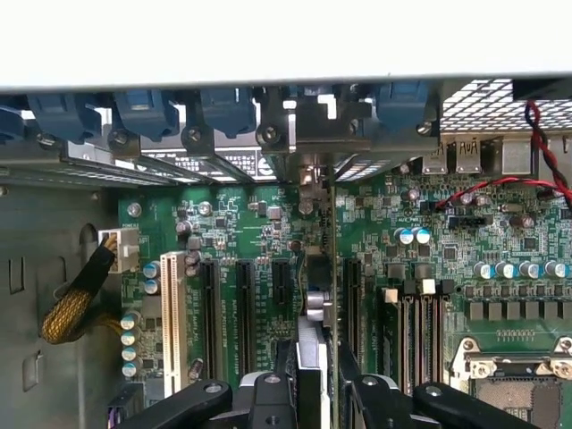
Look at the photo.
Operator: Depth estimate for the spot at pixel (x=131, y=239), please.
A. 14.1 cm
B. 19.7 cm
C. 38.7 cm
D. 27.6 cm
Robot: B
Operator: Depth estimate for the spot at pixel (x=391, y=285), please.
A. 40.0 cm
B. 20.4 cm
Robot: B
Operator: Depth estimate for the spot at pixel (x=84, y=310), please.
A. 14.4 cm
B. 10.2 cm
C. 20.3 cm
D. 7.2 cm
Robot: A
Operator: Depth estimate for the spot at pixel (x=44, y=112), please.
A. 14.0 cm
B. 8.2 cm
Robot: B
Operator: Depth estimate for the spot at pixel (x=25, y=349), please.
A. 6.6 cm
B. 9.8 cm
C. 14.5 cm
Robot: C
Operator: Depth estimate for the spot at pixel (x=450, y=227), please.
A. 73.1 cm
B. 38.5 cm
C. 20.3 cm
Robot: C
